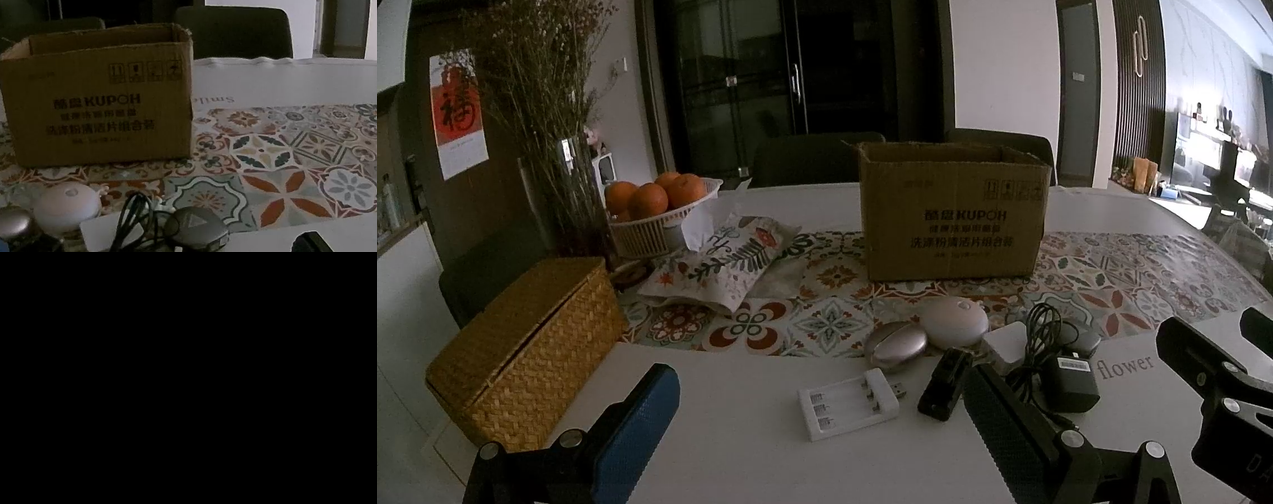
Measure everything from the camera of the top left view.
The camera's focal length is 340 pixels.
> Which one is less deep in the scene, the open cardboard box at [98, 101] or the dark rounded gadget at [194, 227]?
dark rounded gadget
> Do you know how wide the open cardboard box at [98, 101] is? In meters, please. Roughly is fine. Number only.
0.22
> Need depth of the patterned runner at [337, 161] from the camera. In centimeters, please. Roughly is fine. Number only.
40
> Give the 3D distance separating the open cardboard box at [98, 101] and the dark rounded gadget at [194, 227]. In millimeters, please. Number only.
181
